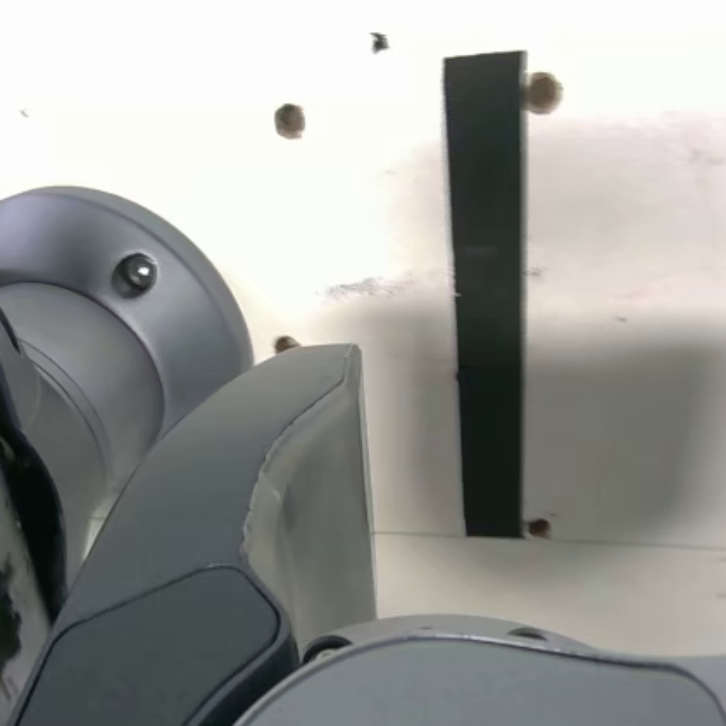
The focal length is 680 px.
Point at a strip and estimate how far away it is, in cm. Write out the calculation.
Position in the image: (488, 294)
Opposite edges: (483, 54), (483, 535)
Size in the image = 535 - 54 = 481 px
Real size ≈ 14.8 cm
Distance = focal length × real size / size in the image = 680 × 14.8 / 481 = 20.9 cm
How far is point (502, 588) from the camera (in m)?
0.25
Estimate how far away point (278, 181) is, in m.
0.19
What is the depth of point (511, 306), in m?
0.19
